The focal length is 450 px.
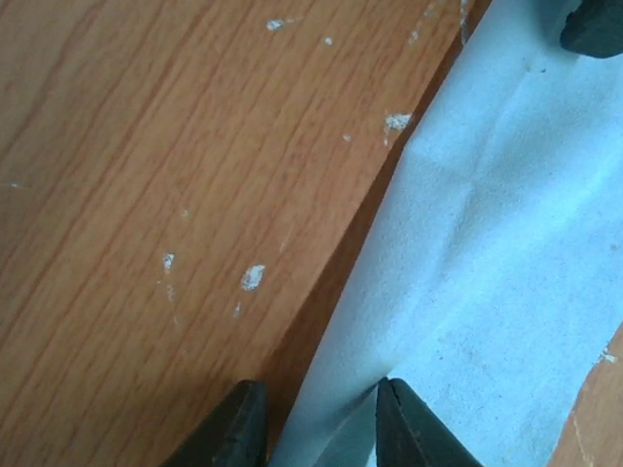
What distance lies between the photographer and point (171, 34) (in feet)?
0.324

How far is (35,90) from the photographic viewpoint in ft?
0.310

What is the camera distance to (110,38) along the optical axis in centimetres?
9.7

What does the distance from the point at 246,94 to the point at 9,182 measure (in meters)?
0.052

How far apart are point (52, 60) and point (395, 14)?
7.6cm

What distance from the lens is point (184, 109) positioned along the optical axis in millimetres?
98

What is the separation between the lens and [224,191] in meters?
0.098

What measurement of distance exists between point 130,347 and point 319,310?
1.61 inches

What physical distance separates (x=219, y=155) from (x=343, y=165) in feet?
0.091

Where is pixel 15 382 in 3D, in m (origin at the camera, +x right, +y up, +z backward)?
(-0.060, -0.030, -0.091)

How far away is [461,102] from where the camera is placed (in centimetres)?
10.3

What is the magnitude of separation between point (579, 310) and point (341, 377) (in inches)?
2.37

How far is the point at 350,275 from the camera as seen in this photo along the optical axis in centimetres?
10.0

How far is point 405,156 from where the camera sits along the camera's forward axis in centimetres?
10.1

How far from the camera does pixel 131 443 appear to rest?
9.3 cm

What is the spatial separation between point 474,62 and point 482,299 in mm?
55

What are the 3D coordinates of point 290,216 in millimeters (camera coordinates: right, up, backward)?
(-5, 4, -100)

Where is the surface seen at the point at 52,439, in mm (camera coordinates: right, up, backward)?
(-53, -42, -91)
